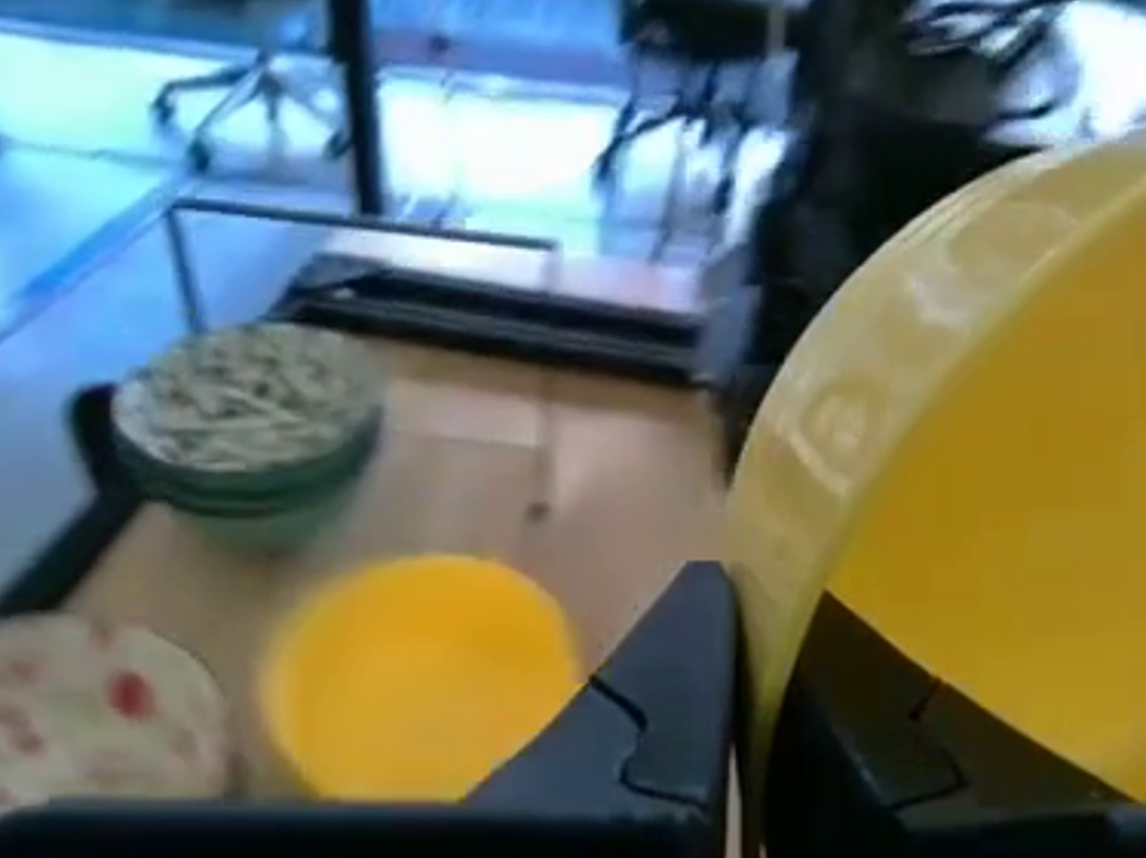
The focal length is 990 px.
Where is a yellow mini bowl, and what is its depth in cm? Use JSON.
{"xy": [424, 672], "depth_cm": 41.5}
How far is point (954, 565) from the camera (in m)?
0.132
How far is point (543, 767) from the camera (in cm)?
6.2
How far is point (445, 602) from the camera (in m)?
0.420
